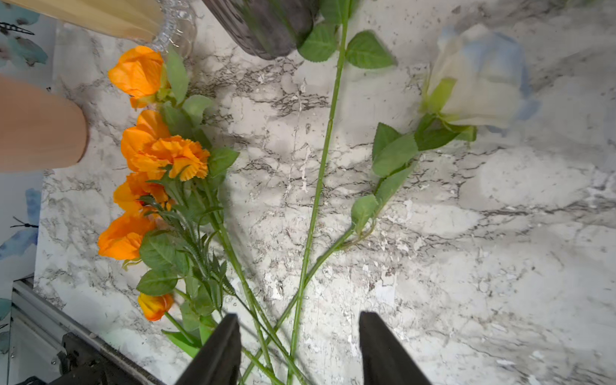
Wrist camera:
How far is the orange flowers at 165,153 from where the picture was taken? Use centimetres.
Along the camera's viewing axis, the orange flowers at 165,153 is 24.0 centimetres out.
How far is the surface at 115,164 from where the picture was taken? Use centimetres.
Along the camera's viewing axis, the surface at 115,164 is 37.7 centimetres out.
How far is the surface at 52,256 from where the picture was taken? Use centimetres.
Along the camera's viewing axis, the surface at 52,256 is 44.5 centimetres out.
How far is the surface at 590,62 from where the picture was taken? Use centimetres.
Along the camera's viewing axis, the surface at 590,62 is 19.5 centimetres out.
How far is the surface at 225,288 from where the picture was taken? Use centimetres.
Along the camera's viewing axis, the surface at 225,288 is 29.4 centimetres out.
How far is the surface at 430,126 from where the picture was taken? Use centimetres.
Along the camera's viewing axis, the surface at 430,126 is 21.5 centimetres out.
